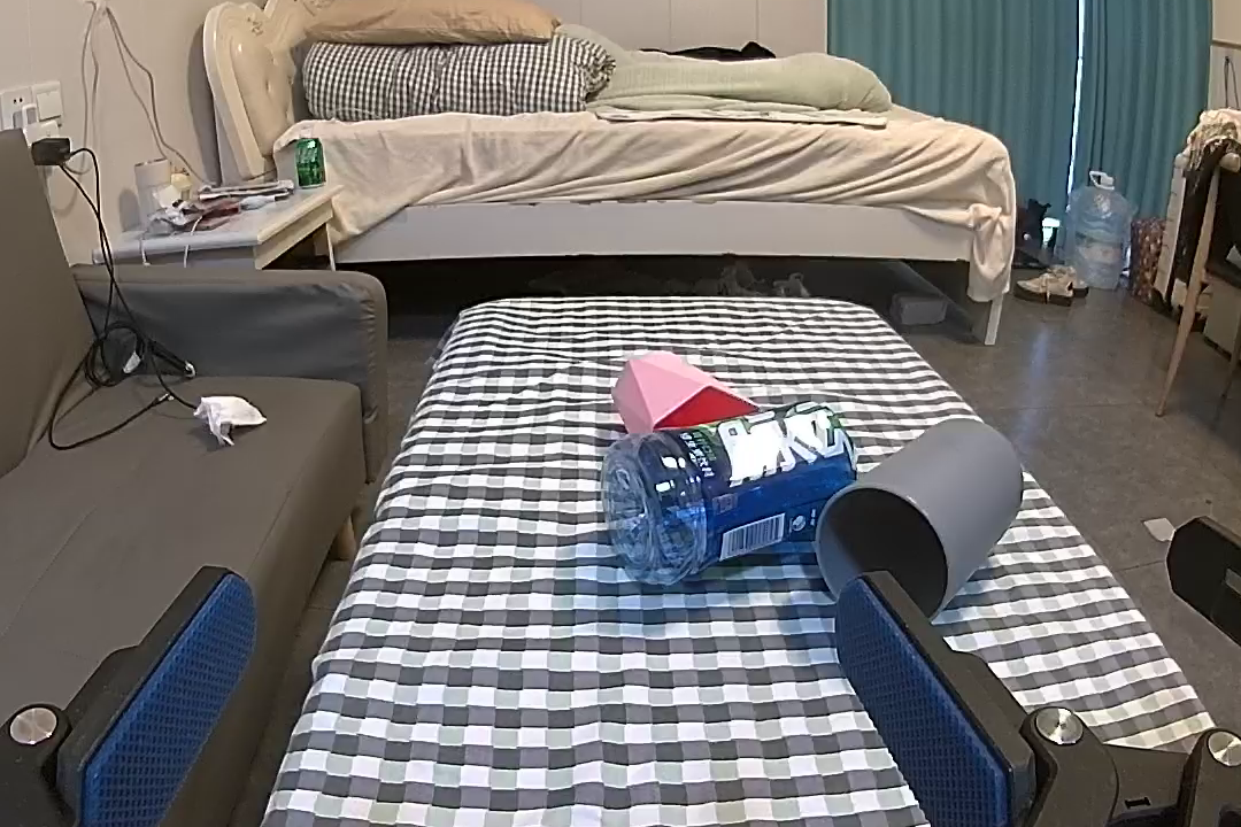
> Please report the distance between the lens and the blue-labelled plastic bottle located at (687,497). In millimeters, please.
Depth: 289 millimeters.
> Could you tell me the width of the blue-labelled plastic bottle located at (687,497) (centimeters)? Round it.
Looks like 6 centimeters.
